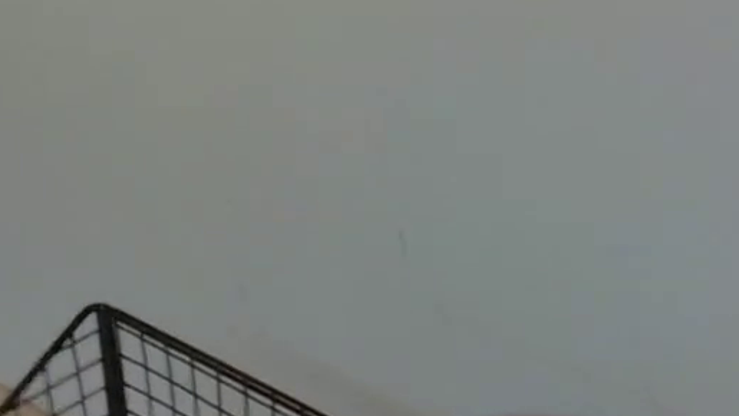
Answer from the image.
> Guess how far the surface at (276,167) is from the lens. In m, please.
0.579
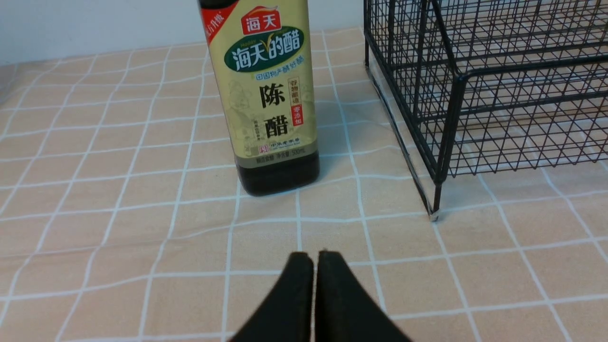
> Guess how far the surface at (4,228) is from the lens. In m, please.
0.334
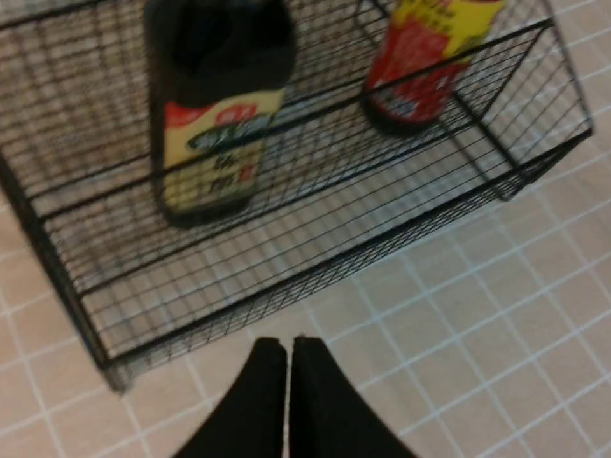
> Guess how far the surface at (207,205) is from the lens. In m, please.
0.377
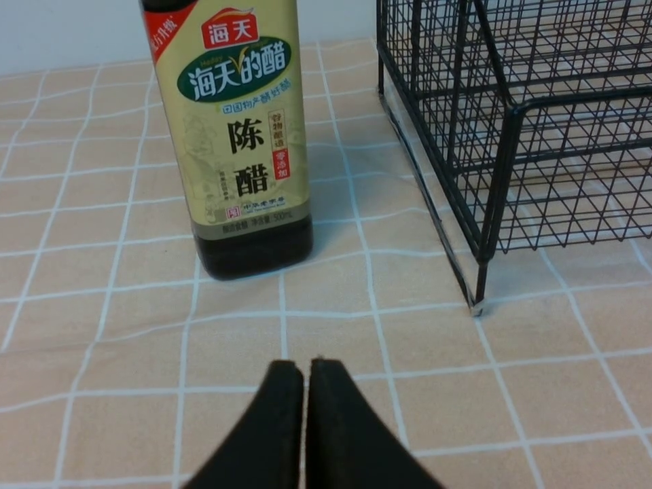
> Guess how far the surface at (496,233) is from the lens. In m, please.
0.278
